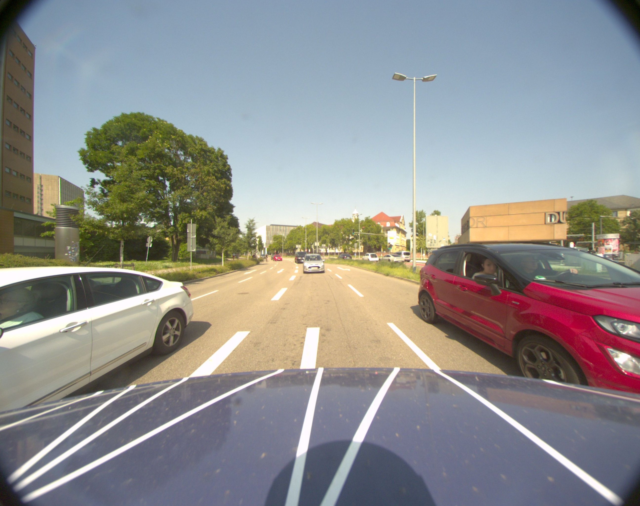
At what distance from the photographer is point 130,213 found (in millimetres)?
9246

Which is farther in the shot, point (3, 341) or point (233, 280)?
point (233, 280)

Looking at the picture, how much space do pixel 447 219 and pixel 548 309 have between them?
33.7 feet

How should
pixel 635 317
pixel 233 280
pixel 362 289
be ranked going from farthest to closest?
pixel 233 280
pixel 362 289
pixel 635 317

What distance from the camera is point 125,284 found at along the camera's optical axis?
3.12 meters

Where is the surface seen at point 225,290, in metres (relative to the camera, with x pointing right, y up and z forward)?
(-4.60, -1.69, 10.80)

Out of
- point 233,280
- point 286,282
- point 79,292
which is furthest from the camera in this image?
point 233,280

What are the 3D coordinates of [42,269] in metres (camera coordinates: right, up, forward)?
(-14.34, -0.70, 11.56)

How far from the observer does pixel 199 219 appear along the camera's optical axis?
27120 millimetres

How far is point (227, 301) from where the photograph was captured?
833cm

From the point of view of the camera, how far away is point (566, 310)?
2.13m

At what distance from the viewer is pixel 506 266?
3.07m

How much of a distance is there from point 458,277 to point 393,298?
11.5ft

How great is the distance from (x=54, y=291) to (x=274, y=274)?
1619 centimetres

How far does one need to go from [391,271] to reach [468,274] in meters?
10.5

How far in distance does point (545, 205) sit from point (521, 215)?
2.34 meters

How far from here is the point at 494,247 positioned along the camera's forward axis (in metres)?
31.3

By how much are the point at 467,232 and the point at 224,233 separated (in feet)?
108

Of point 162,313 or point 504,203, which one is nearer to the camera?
point 162,313

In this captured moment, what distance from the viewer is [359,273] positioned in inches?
687

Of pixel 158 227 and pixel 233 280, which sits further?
pixel 158 227

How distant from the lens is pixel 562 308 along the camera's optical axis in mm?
2212

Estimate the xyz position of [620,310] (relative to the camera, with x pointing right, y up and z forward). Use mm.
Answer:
(2825, -518, 2119)
